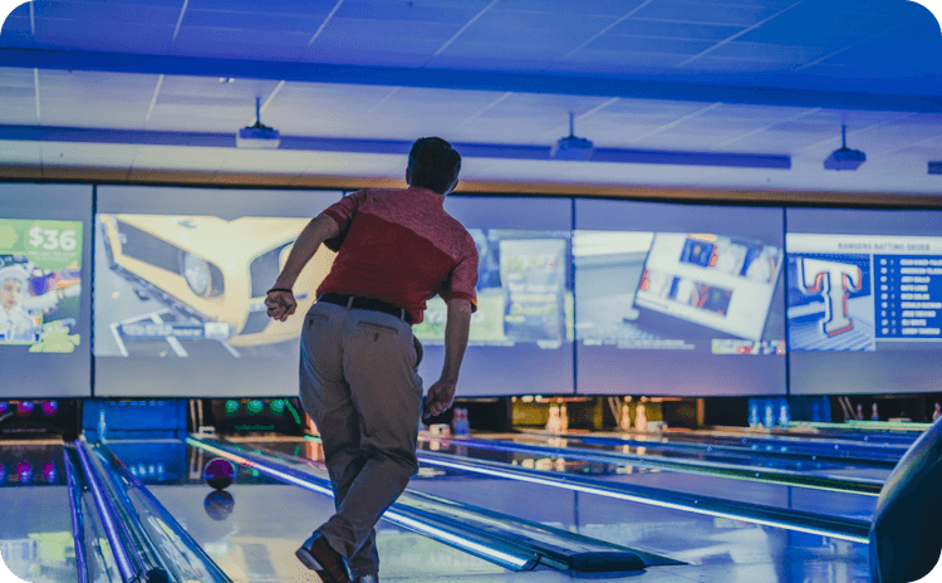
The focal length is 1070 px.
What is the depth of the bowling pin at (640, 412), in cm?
1156.2
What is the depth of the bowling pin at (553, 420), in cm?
1116.4
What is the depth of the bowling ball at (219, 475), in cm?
529.3
